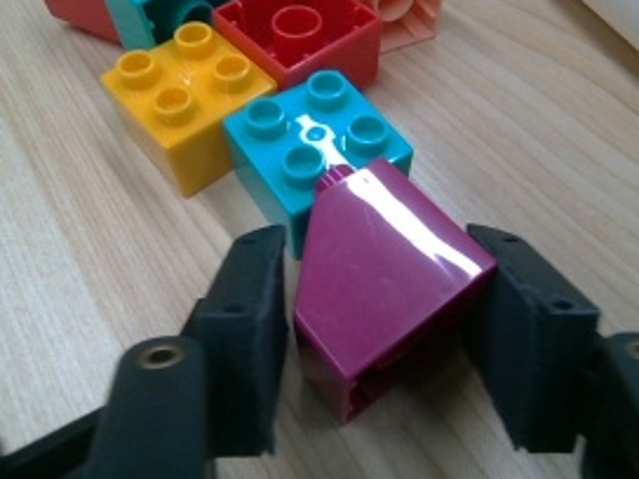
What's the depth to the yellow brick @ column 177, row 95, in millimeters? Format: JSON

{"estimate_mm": 116}

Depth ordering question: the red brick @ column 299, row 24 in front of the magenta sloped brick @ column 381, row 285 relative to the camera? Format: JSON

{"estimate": false}

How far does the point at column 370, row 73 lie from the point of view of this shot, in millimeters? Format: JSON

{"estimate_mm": 141}

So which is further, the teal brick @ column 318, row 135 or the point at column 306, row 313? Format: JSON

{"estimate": "teal brick @ column 318, row 135"}

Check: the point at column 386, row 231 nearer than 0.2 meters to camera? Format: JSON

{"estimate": true}

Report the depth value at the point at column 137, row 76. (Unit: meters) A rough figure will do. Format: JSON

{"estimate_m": 0.12}

